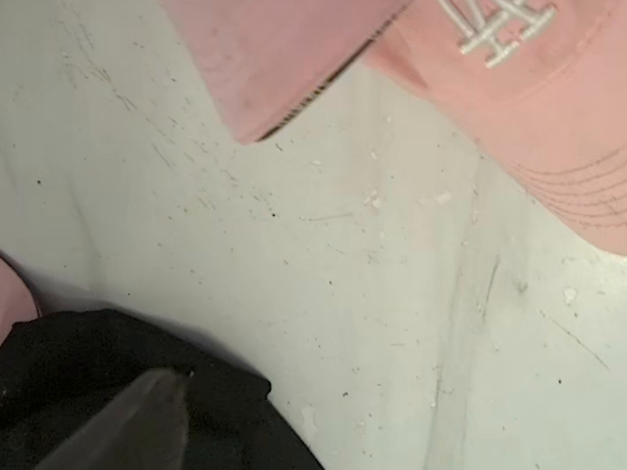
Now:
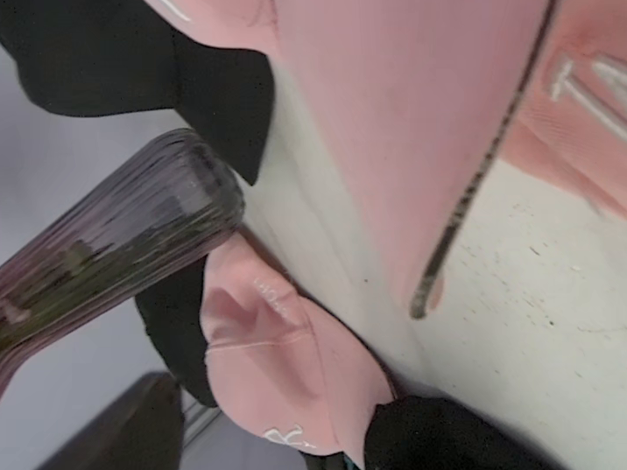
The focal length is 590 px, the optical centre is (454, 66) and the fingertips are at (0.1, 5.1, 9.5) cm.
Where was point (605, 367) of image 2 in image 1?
[315, 252]
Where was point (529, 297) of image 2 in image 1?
[257, 191]
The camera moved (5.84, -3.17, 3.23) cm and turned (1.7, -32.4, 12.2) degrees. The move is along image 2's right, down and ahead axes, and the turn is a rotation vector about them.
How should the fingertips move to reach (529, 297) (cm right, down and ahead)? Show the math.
Same point in image 1: (257, 191)
Lens distortion: small
Corrected for the turn = (257, 191) rotated by (-1.7, 32.4, -12.2) degrees = (631, 211)
Disparity in x = 631 - 529 = 102 px
Pixels from centre = 631 - 454 = 177 px
Depth = (focal length · move right - pixels from centre · move ahead) / disparity = (590 · 5.84 - 177 · 3.23) / 102 = (3445.6 - 571.71) / 102 = 2873.89 / 102 = 28.2 cm
Right of the camera ≈ 3.6 cm
Down from the camera ≈ 10.3 cm
From the fingertips = (right, down, depth) - fingertips = (3.6, 10.3, 28.2) - (0.1, 5.1, 9.5) = (3.5, 5.2, 18.7) cm
Between the fingers? no
